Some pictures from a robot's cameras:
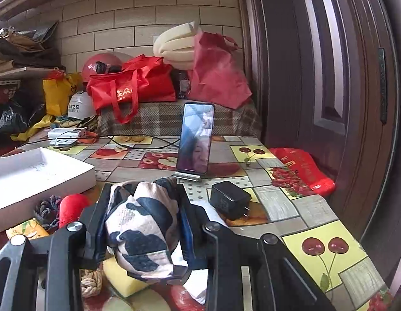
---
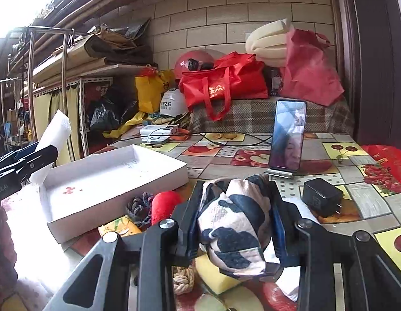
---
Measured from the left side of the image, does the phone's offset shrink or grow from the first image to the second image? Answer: grow
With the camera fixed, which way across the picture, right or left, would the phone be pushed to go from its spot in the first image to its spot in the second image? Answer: right
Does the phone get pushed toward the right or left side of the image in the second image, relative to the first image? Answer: right
